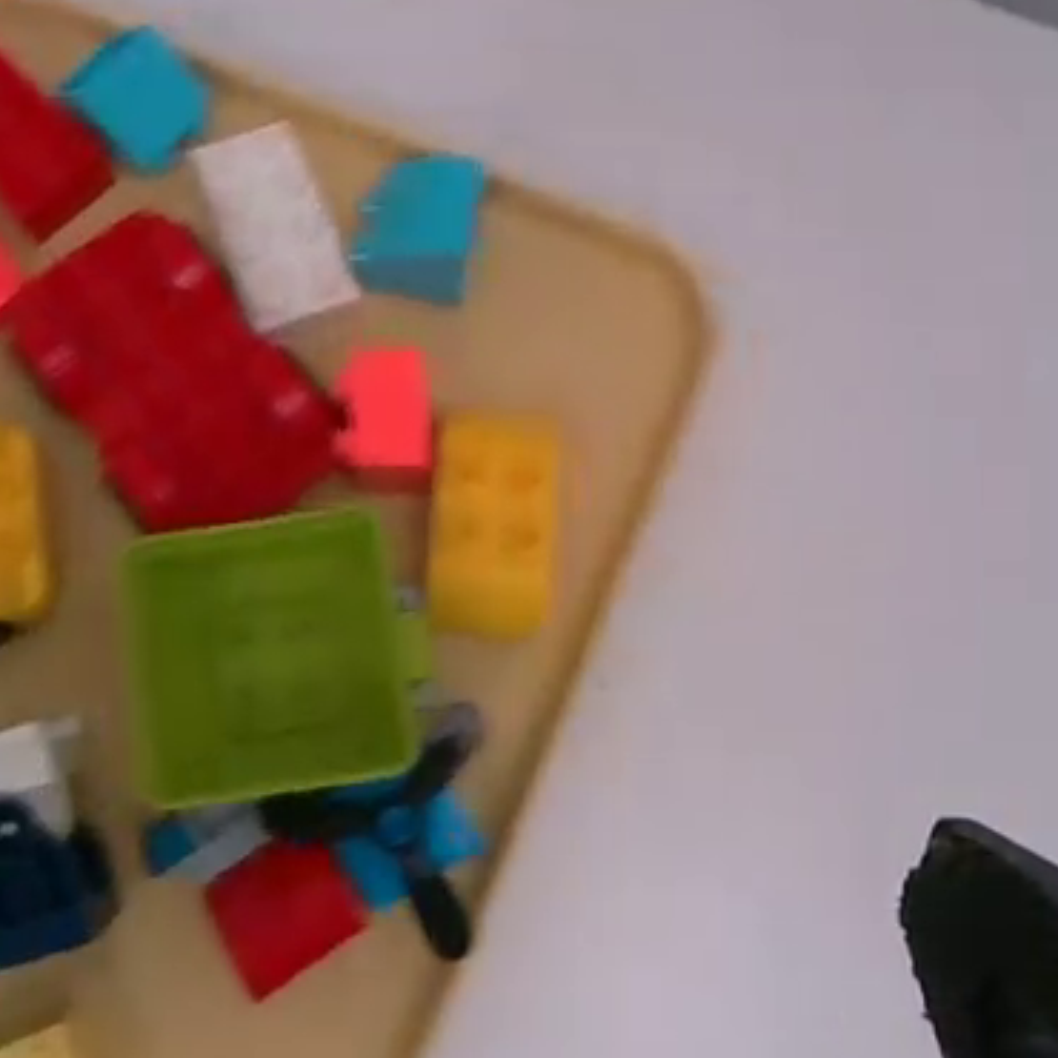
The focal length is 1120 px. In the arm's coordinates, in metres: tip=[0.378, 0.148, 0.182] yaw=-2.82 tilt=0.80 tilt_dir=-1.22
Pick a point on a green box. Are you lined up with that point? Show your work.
Green box: pixel (261, 624)
Spot straight below the gripper: (392, 874)
Gap right in the image ≈ -0.032 m
Gap up in the image ≈ 0.060 m
Image right, in the arm's axes = (cos(yaw), sin(yaw)) = (cos(-2.82), sin(-2.82)) = (-0.949, -0.316)
Image up, in the arm's axes = (-sin(yaw), cos(yaw)) = (0.316, -0.949)
Move = gap right * image right + gap up * image up = -0.032 * (-0.949, -0.316) + 0.060 * (0.316, -0.949) = (0.049, -0.047) m
Target = tip + move = (0.378, 0.148) + (0.049, -0.047) = (0.427, 0.101) m
Length of the move = sqrt(0.049^2 + (-0.047)^2) = 0.068 m
Lined up (within 0.02 m)? 0.068 >= 0.02, so no
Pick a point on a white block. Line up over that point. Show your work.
White block: pixel (278, 238)
Spot straight below the gripper: (392, 874)
Gap right in the image ≈ -0.030 m
Gap up in the image ≈ 0.179 m
Image right, in the arm's axes = (cos(yaw), sin(yaw)) = (cos(-2.82), sin(-2.82)) = (-0.949, -0.316)
Image up, in the arm's axes = (-sin(yaw), cos(yaw)) = (0.316, -0.949)
Move = gap right * image right + gap up * image up = -0.030 * (-0.949, -0.316) + 0.179 * (0.316, -0.949) = (0.085, -0.160) m
Target = tip + move = (0.378, 0.148) + (0.085, -0.160) = (0.463, -0.012) m
Length of the move = sqrt(0.085^2 + (-0.160)^2) = 0.181 m
Lined up to begin with (within 0.02 m)? 0.181 >= 0.02, so no
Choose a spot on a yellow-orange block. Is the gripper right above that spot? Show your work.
Yellow-orange block: pixel (496, 507)
Spot straight below the gripper: (392, 874)
Gap right in the image ≈ 0.029 m
Gap up in the image ≈ 0.094 m
Image right, in the arm's axes = (cos(yaw), sin(yaw)) = (cos(-2.82), sin(-2.82)) = (-0.949, -0.316)
Image up, in the arm's axes = (-sin(yaw), cos(yaw)) = (0.316, -0.949)
Move = gap right * image right + gap up * image up = 0.029 * (-0.949, -0.316) + 0.094 * (0.316, -0.949) = (0.002, -0.098) m
Target = tip + move = (0.378, 0.148) + (0.002, -0.098) = (0.380, 0.050) m
Length of the move = sqrt(0.002^2 + (-0.098)^2) = 0.098 m
Lined up (within 0.02 m)? 0.098 >= 0.02, so no
